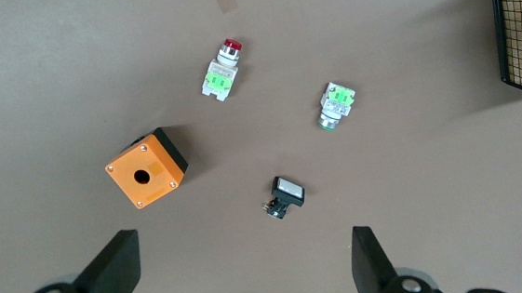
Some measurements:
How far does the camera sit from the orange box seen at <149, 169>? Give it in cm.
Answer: 48.4 centimetres
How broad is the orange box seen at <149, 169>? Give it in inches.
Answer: 3.5 inches
